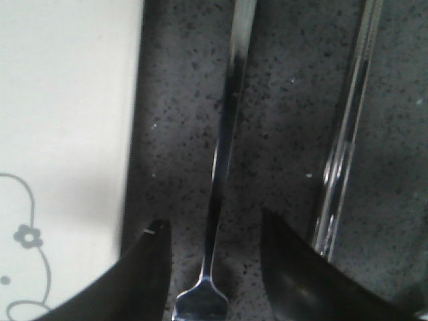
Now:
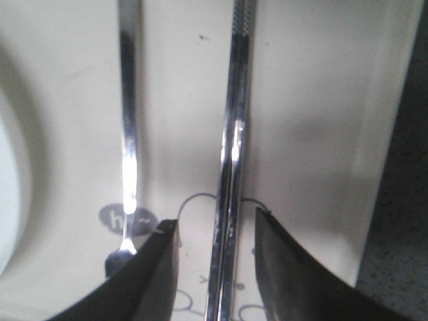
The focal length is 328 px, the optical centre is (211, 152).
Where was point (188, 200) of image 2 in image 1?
out of view
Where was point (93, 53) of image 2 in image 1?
out of view
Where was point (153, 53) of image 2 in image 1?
out of view
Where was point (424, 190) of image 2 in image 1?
[189, 157]
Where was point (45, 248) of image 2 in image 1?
out of view
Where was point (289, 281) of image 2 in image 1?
on the gripper
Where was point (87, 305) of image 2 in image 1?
on the gripper
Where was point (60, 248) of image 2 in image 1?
out of view
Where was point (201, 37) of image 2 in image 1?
out of view
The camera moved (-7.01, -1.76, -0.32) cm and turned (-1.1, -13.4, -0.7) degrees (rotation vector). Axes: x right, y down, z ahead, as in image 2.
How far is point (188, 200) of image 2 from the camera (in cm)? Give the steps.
Match in image 1: out of view, so can't triangulate
Estimated depth ≈ 16.6 cm
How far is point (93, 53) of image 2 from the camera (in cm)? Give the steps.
Match in image 1: out of view, so can't triangulate
Estimated depth ≈ 15.4 cm
